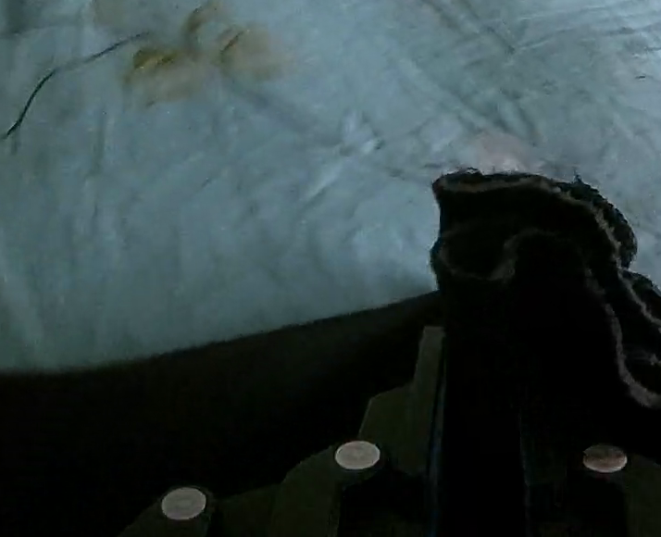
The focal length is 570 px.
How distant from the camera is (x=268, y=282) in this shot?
0.202 metres

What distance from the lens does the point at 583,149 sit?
0.286 metres

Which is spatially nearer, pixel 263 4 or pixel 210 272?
pixel 210 272

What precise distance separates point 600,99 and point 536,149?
0.272ft

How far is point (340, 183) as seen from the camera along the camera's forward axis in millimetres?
231

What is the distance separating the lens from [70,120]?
201 mm

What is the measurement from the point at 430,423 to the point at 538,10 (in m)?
0.341

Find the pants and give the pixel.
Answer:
[546, 263]

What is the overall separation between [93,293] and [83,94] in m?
0.082

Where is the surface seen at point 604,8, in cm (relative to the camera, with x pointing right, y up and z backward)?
(20.4, 20.0, -37.0)

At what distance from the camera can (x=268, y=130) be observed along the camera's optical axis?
231 millimetres

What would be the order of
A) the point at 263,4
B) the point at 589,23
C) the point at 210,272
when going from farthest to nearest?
the point at 589,23 > the point at 263,4 > the point at 210,272

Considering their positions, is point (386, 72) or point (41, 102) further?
point (386, 72)

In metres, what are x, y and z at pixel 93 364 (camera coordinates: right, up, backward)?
(-0.074, -0.030, -0.165)

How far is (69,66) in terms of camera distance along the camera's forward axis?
20.8 centimetres

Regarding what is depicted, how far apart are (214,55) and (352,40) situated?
7.5 cm

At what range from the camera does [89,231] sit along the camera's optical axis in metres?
0.187

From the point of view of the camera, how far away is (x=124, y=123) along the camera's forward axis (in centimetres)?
20.9
